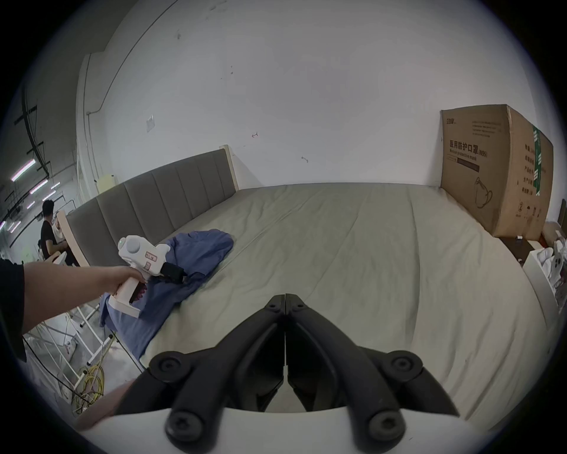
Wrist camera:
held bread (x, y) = Held bread not visible.
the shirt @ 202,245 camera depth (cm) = 52
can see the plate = Nope.
